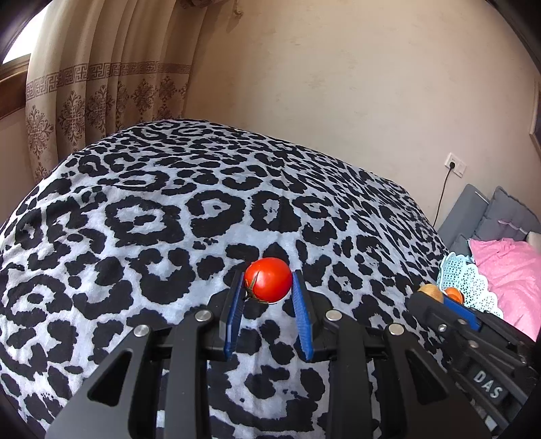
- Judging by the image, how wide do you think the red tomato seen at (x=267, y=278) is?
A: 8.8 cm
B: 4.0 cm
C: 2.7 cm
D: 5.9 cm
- C
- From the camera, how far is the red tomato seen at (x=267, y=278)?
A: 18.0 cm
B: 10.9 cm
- B
